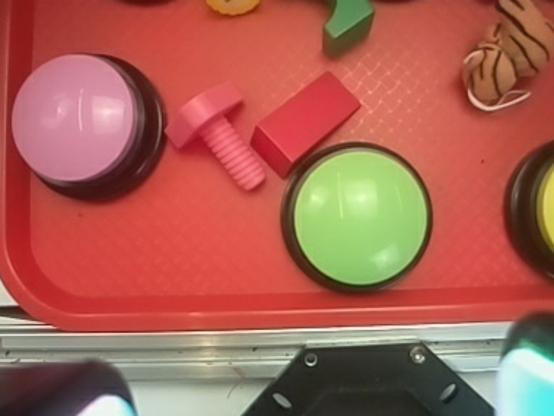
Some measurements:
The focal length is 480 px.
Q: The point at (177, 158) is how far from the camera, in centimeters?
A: around 29.5 centimeters
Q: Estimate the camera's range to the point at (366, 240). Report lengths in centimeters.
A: around 24.9 centimeters
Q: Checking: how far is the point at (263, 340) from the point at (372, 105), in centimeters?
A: around 15.4 centimeters
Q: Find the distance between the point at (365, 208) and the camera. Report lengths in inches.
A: around 9.8 inches
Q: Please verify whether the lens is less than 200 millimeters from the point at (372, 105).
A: no
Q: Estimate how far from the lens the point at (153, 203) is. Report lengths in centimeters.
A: around 29.4 centimeters
